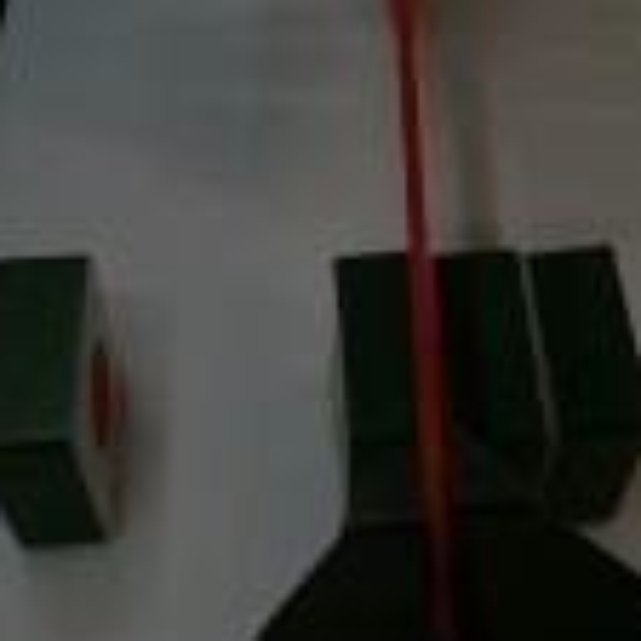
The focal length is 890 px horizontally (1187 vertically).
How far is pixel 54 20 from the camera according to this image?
285 mm

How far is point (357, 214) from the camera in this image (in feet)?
0.80

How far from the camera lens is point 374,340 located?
178mm

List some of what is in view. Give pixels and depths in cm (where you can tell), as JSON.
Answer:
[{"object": "dark green sushi roll", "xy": [592, 351], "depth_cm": 17.8}, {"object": "thin blade", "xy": [409, 25]}]

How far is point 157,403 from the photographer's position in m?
0.22

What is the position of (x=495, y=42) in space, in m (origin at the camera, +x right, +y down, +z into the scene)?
(0.055, -0.065, 0.275)

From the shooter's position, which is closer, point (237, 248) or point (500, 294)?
point (500, 294)

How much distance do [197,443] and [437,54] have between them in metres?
0.12

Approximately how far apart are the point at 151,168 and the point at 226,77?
33 millimetres

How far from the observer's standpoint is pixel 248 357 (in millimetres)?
226

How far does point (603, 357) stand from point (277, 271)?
9.4 cm

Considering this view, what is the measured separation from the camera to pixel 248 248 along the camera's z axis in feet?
0.79

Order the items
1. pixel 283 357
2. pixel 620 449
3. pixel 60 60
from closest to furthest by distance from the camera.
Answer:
pixel 620 449 < pixel 283 357 < pixel 60 60

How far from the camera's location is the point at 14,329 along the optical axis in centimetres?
18.6

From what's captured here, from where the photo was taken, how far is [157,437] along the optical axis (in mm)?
218

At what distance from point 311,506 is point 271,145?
0.09 meters

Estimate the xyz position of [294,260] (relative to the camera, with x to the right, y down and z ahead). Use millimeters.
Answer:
(-6, -12, 239)

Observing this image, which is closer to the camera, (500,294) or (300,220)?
(500,294)
